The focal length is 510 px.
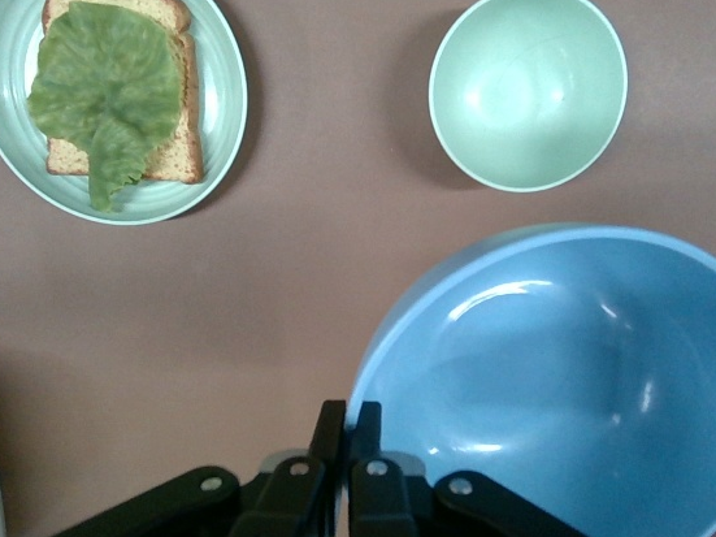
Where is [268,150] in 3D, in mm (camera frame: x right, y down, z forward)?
(-71, -94, 404)

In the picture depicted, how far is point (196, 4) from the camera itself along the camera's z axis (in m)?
0.364

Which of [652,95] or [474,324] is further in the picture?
[652,95]

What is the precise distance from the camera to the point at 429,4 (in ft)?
1.213

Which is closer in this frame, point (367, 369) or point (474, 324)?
point (367, 369)

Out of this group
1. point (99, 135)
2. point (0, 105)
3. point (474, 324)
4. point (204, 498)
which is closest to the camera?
point (204, 498)

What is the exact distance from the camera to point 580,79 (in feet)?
1.173

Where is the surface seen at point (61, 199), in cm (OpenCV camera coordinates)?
(-22.8, -5.3, 39.6)

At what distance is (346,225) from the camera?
1.371 ft

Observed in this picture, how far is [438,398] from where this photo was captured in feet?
0.635

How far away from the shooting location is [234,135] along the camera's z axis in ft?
1.249

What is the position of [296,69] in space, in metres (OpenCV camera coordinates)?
(-0.047, -0.153, 0.386)

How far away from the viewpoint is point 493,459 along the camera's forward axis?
0.198 meters

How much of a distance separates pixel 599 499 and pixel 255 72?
35.6 cm

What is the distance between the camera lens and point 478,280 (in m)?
0.175

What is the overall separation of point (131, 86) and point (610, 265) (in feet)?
1.120

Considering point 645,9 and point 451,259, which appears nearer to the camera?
point 451,259

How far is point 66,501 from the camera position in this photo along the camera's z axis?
501 mm

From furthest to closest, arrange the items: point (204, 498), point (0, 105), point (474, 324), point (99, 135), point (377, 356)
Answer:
point (0, 105)
point (99, 135)
point (474, 324)
point (377, 356)
point (204, 498)

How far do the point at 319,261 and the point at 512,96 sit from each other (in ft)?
0.667

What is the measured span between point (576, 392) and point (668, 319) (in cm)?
4.6

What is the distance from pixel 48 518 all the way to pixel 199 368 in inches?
8.94

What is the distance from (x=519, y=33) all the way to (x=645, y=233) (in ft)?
0.931
